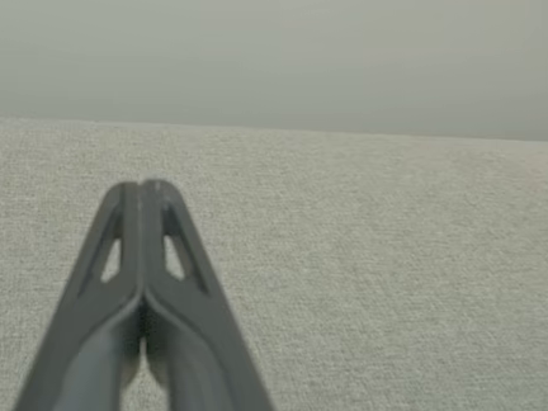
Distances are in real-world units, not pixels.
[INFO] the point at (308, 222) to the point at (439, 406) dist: 127 mm
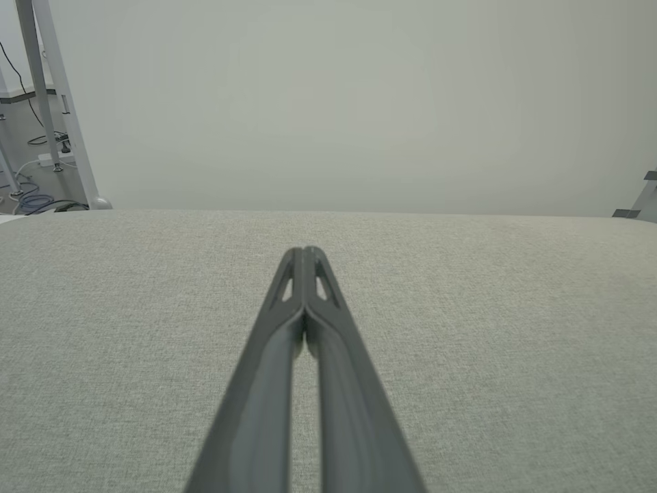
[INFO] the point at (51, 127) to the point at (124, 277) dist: 1404 mm
